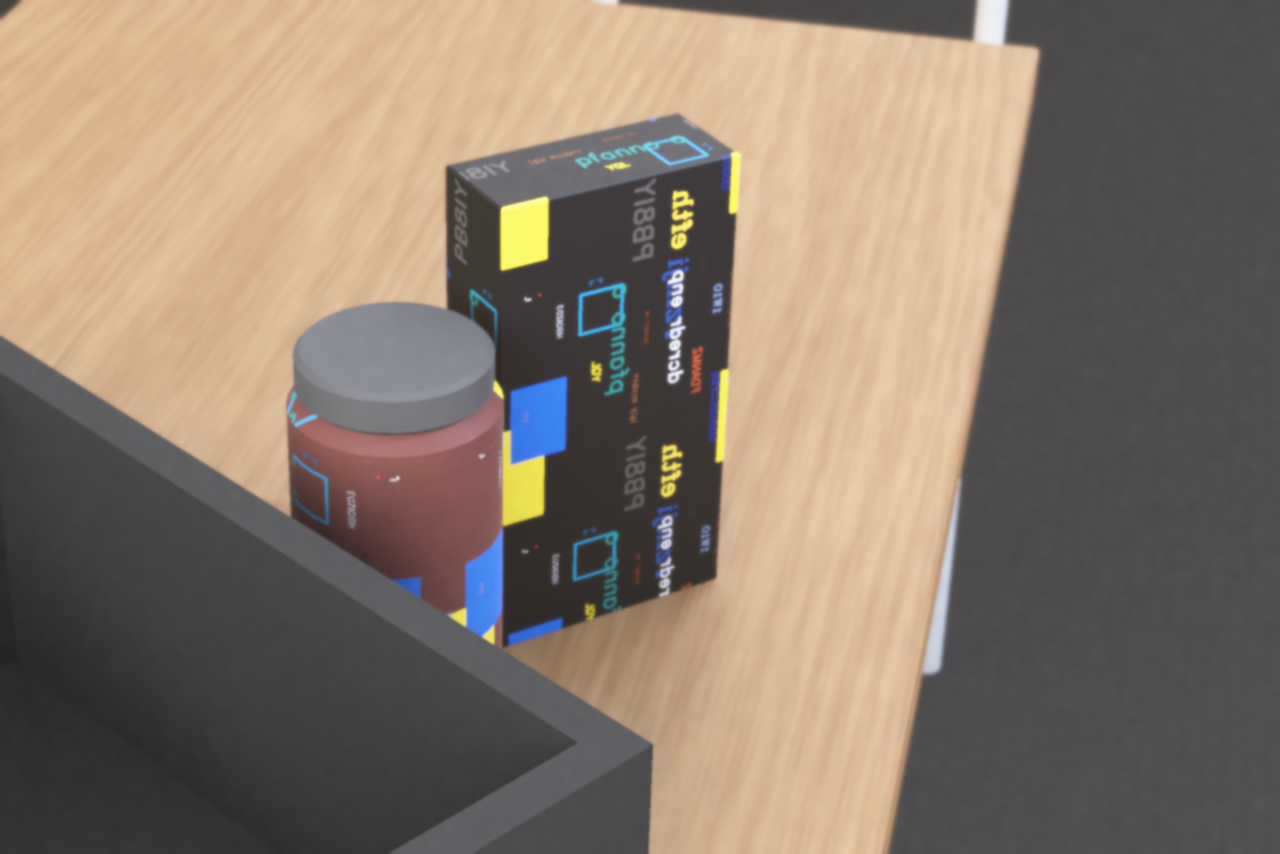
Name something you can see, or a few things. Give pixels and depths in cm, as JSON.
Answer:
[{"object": "box", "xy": [602, 358], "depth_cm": 89.4}]

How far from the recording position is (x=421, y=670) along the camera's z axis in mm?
732

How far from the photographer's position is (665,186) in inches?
34.43

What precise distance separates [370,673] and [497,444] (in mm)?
117

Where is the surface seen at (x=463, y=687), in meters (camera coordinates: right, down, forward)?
(-0.048, 0.071, 0.720)

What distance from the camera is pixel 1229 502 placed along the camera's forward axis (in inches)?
109.10

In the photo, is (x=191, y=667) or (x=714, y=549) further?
(x=714, y=549)

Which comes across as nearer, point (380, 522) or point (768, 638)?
point (380, 522)

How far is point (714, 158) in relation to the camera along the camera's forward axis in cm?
88.1

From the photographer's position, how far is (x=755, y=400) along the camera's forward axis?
1.087 m

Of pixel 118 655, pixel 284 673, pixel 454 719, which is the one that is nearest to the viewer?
pixel 454 719

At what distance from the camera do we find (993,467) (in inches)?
110.91

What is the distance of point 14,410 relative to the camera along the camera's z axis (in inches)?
33.45

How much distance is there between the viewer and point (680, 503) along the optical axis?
945 mm

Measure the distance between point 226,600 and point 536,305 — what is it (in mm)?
148

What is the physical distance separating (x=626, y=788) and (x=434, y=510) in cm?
16.8

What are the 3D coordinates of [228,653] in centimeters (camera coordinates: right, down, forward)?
(-12.5, 6.9, 80.6)

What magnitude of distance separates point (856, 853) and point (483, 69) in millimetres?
636
